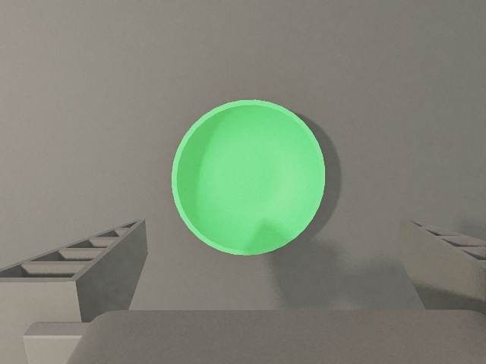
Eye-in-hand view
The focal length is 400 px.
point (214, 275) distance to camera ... 288 mm.
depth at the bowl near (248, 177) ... 280 mm.
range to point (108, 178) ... 266 mm.
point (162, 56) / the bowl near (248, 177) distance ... 98 mm.
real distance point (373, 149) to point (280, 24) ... 112 mm.
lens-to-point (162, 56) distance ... 263 mm.
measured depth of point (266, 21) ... 272 mm.
